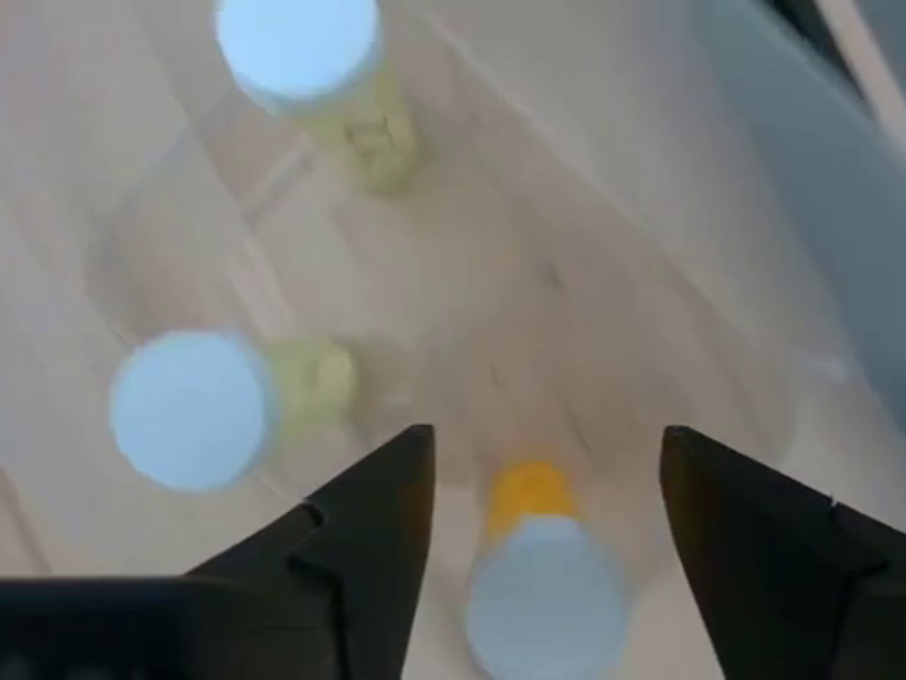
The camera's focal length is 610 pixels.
Which way should a virtual pan shift the view, right or left, so that the white cap @ (193,407) drifts toward the centre?
left
Turned upside down by a half turn, would the image show the white cap @ (193,407) in its right half?
yes
